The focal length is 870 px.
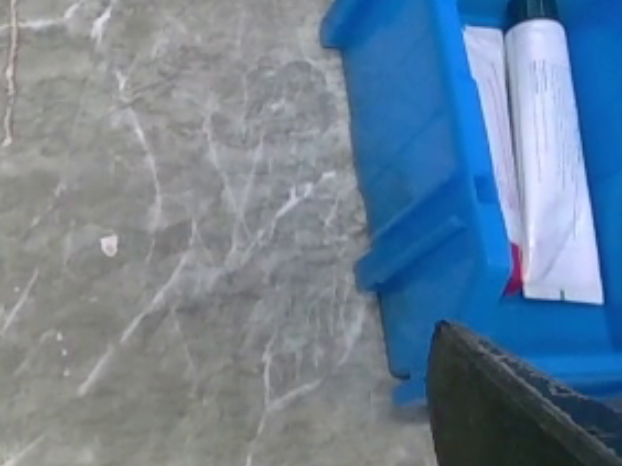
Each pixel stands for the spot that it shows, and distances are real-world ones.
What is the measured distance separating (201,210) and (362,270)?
0.267 feet

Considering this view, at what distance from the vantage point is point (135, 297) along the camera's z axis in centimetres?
38.3

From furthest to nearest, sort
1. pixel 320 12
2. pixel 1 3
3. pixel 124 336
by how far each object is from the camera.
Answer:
pixel 320 12
pixel 1 3
pixel 124 336

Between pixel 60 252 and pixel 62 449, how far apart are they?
0.283 feet

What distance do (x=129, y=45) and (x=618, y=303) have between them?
0.925 feet

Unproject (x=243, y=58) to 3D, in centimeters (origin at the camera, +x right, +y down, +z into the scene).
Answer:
(-3.6, -9.0, 44.8)

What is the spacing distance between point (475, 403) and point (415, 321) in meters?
0.257

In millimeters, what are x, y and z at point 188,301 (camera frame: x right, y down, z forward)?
(-56, 31, 391)

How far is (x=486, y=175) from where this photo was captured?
1.091 ft

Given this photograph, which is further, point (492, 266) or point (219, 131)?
point (219, 131)

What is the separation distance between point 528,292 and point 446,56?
14.9 cm

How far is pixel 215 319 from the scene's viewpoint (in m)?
0.392

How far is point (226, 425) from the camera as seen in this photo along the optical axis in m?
0.377

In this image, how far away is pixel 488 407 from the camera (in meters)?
0.118

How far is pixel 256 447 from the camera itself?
14.91 inches

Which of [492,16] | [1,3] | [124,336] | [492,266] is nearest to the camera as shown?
[492,266]

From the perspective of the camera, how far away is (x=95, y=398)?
360mm

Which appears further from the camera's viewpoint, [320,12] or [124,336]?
[320,12]

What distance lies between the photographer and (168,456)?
0.363m

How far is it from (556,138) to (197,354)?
22.4 centimetres

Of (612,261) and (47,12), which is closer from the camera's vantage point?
(47,12)

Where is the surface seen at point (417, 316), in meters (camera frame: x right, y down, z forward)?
(0.045, 0.036, 0.379)

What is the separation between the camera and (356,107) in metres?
0.451
